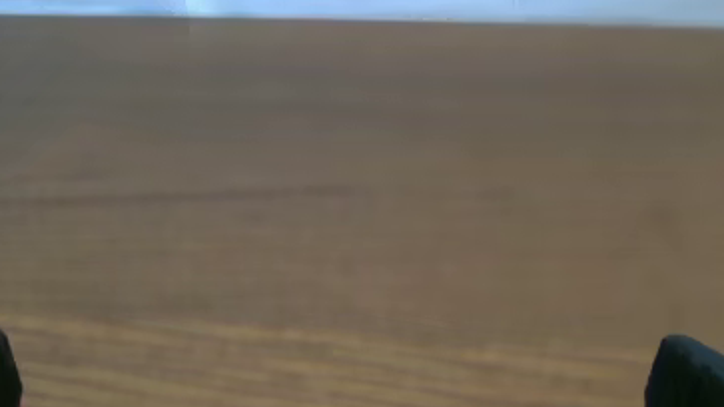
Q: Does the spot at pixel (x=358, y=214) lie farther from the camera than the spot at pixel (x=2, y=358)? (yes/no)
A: Yes.
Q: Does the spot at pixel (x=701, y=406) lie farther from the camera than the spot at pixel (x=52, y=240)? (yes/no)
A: No.
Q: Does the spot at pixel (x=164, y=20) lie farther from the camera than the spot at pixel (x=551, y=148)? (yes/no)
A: Yes.
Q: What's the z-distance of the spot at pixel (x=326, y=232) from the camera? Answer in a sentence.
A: It's roughly 381 mm from the lens.
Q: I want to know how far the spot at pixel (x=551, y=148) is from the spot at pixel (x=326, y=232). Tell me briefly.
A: Estimated: 172 mm.
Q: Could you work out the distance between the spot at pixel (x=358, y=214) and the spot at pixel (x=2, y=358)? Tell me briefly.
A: Just about 304 mm.
